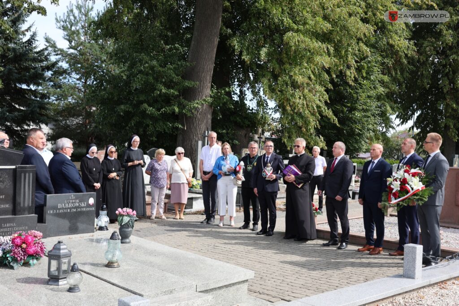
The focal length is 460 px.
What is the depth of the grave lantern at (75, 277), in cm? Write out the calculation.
Opposite edges: (76, 262), (70, 292)
Real size ≈ 30.8 cm
Size in the image = √((76 − 70)² + (292 − 262)²) = 31 px
Distance = focal length × real size ÷ size in the image = 460 × 30.8 ÷ 31 = 457.0 cm
